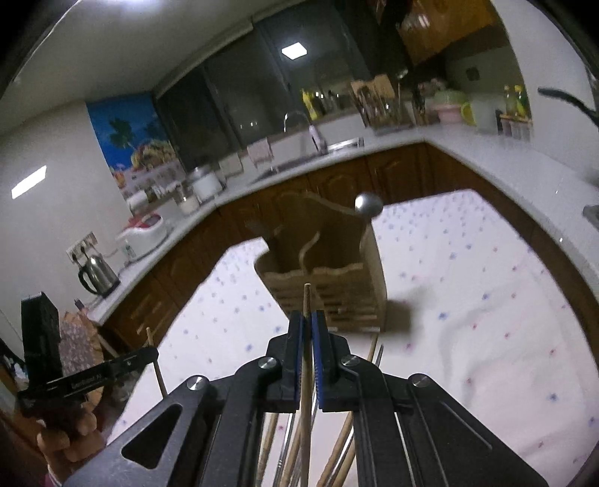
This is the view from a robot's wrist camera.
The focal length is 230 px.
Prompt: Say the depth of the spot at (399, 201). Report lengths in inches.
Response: Approx. 48.9 in

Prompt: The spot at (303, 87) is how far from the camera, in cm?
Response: Approx. 153.1 cm

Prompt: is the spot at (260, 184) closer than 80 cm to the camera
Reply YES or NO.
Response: NO

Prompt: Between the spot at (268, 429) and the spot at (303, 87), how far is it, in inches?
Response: Approx. 81.9 in

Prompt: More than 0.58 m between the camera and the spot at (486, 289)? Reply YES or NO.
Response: NO

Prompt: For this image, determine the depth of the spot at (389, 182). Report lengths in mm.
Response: Approx. 1193 mm

